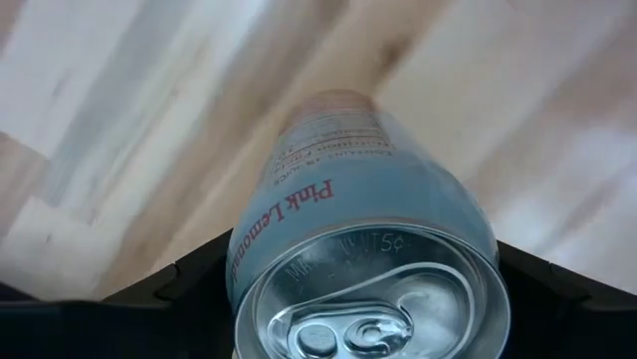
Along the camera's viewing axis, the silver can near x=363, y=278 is 0.07 m out.
